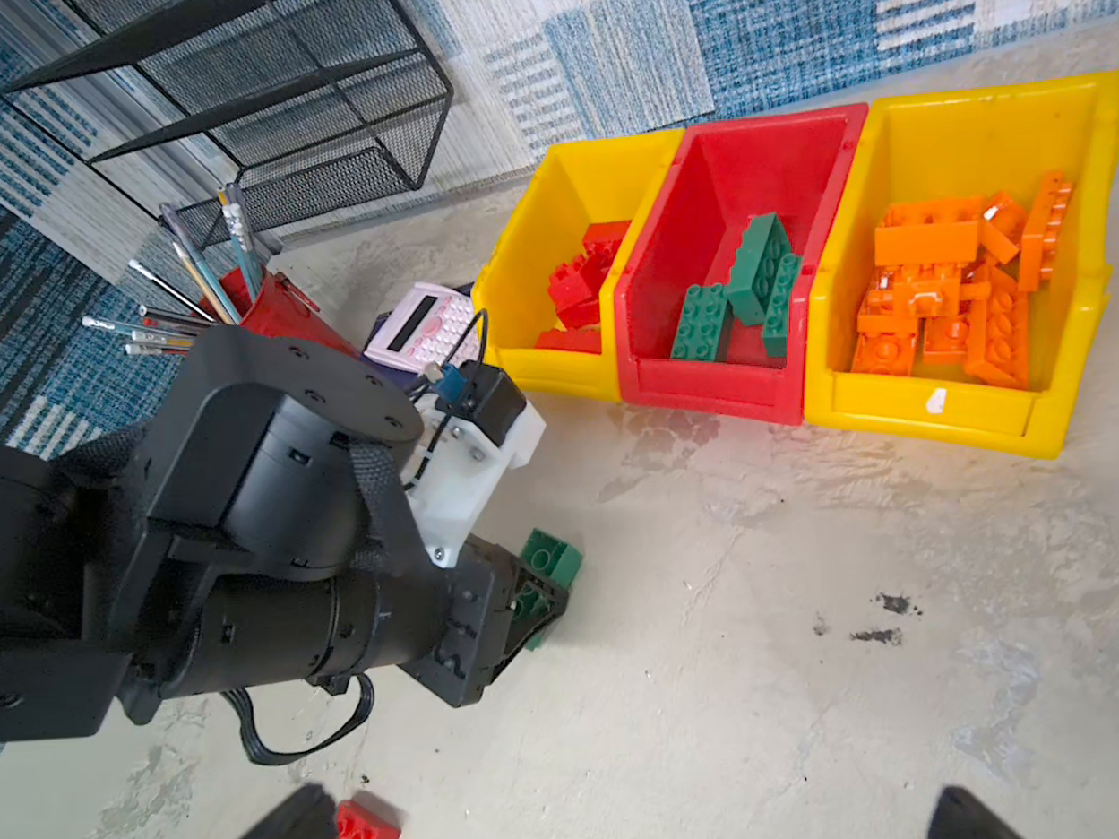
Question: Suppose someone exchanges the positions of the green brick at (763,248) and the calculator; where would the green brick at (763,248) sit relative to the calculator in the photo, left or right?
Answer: Left.

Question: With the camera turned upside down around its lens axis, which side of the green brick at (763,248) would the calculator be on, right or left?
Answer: Right.

